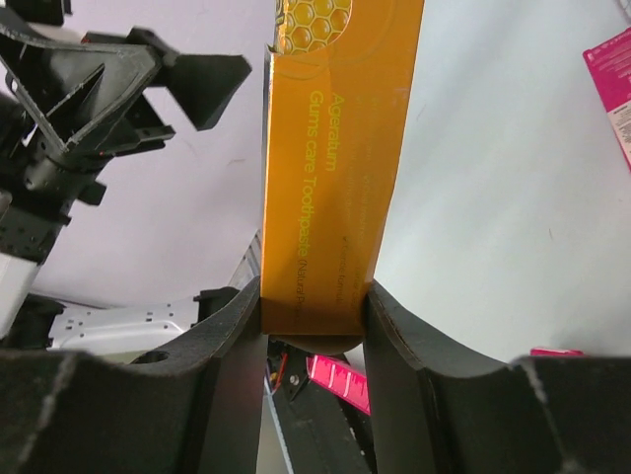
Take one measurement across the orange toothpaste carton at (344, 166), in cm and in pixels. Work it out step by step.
True size ~ 3.7 cm
Edge pixels: (267, 155), (395, 174)
Apparent size = sqrt((395 - 267)**2 + (174 - 155)**2) = 129 px
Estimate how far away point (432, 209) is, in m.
0.45
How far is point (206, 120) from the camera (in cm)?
32.4
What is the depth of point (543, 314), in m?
0.31
